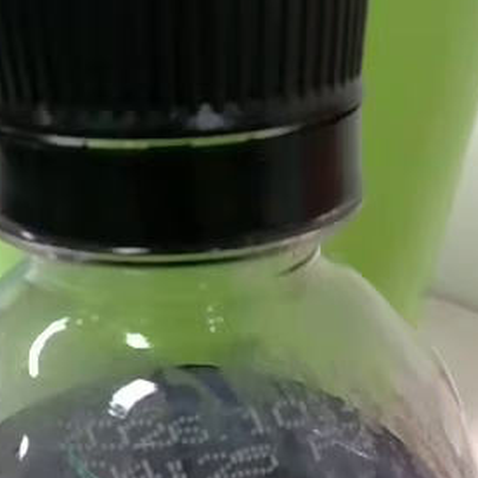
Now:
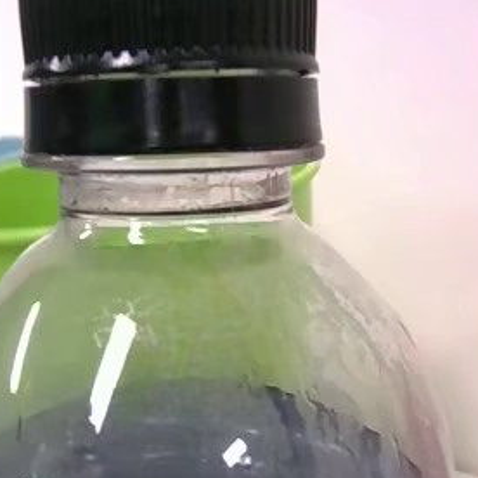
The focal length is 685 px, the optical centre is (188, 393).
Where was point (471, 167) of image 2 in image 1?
out of view
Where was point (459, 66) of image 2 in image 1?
out of view
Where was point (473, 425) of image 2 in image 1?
out of view
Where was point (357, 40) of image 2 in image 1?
out of view
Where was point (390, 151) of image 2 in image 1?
out of view
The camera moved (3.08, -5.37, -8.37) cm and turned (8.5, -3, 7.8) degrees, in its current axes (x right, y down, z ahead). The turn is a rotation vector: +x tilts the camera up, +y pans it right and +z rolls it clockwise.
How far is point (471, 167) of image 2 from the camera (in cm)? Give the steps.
Match in image 1: out of view, so can't triangulate
Depth ≈ 35.5 cm
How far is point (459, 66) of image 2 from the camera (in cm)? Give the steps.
Match in image 1: out of view, so can't triangulate
Depth ≈ 33.7 cm
